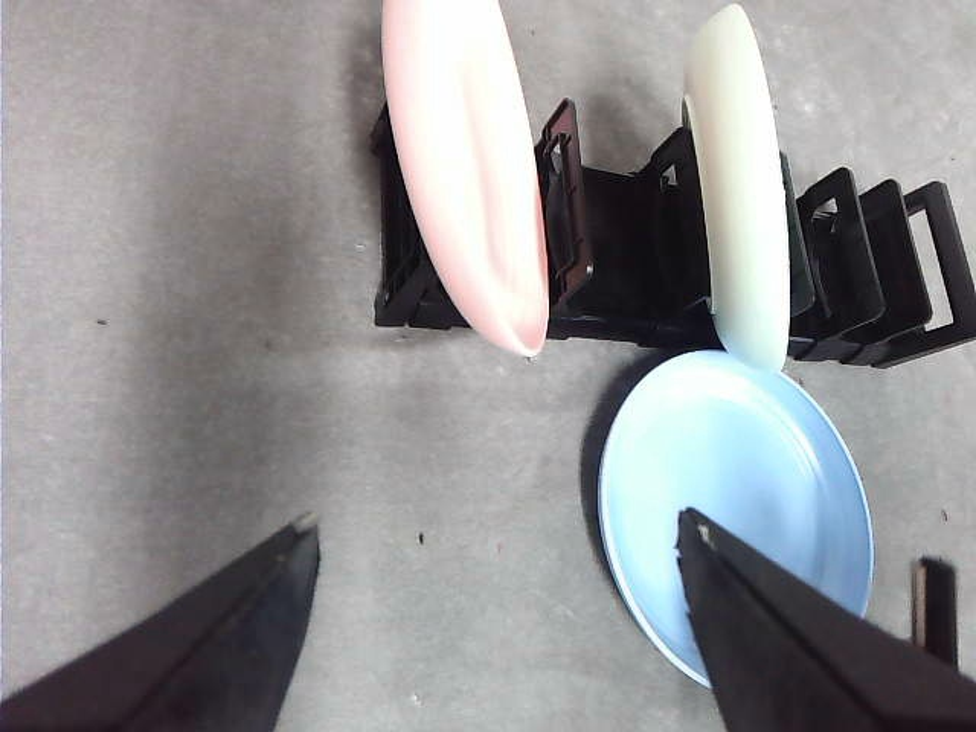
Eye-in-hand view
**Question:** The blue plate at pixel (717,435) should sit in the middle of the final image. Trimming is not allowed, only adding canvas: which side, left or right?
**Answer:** right

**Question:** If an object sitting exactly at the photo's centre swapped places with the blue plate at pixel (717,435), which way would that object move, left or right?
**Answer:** right

